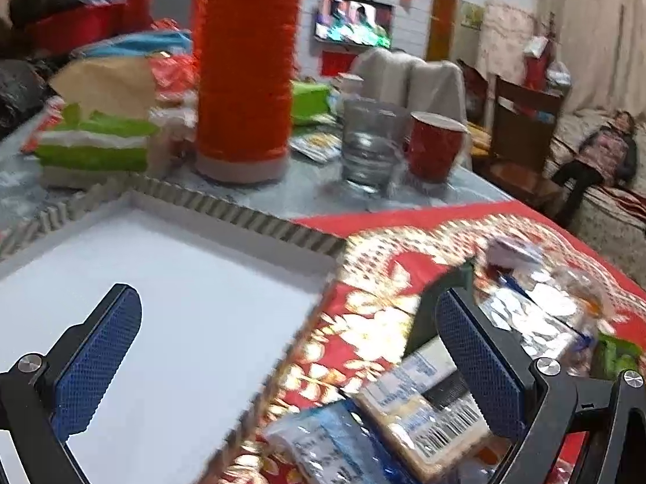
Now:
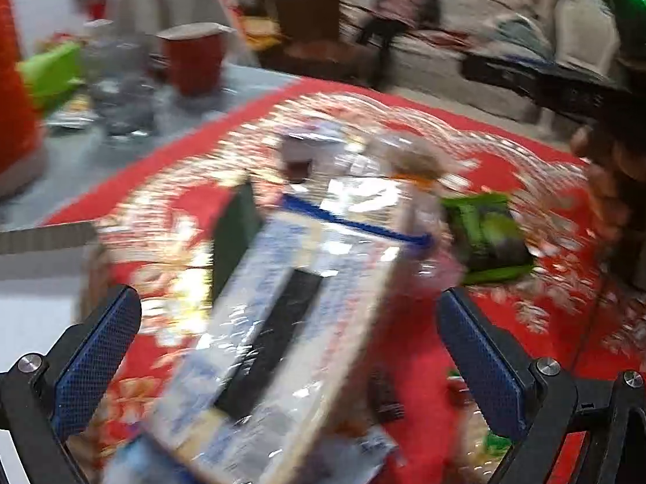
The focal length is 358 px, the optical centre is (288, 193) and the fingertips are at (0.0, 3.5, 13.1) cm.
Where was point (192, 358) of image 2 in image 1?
[418, 359]
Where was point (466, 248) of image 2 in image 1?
[601, 373]
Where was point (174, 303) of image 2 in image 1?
[375, 328]
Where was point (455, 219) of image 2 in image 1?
[602, 349]
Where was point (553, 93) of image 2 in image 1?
out of view
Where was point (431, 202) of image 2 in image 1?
[593, 326]
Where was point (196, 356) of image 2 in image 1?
[425, 357]
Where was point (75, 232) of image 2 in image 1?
[327, 242]
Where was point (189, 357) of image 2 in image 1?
[419, 356]
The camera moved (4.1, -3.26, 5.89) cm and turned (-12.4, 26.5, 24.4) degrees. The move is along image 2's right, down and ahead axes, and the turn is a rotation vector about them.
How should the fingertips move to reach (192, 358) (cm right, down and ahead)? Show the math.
Match in image 1: (418, 359)
Lens distortion: significant, but it mostly cancels in the depth
Without the rotation = (418, 359) rotated by (12.4, -26.5, -24.4) degrees = (282, 238)
Shift in y = 238 - 358 = -120 px
Pixels from centre = 238 - 193 = 45 px
Depth = (focal length · move down - pixels from centre · move ahead) / shift = (358 · (-3.26) - 45 · 5.89) / (-120) = (-1167.08 - 265.05) / (-120) = -1432.13 / (-120) = 11.9 cm
Right of the camera ≈ -3.6 cm
Down from the camera ≈ 6.0 cm
Offset = (right, down, depth) - fingertips = (-3.6, 6.0, 11.9) - (0.0, 3.5, 13.1) = (-3.6, 2.5, -1.2) cm
If I closed now, would that point be between the fingertips? no
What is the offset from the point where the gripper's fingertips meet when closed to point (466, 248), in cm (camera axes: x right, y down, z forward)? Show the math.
Match in image 1: (601, 373)
Lens distortion: too large to triangulate
Depth ≈ 18.8 cm
Right of the camera ≈ 10.4 cm
Down from the camera ≈ 3.2 cm
Offset = (right, down, depth) - fingertips = (10.4, 3.2, 18.8) - (0.0, 3.5, 13.1) = (10.4, -0.3, 5.7) cm
If I closed now, would that point be between the fingertips? no
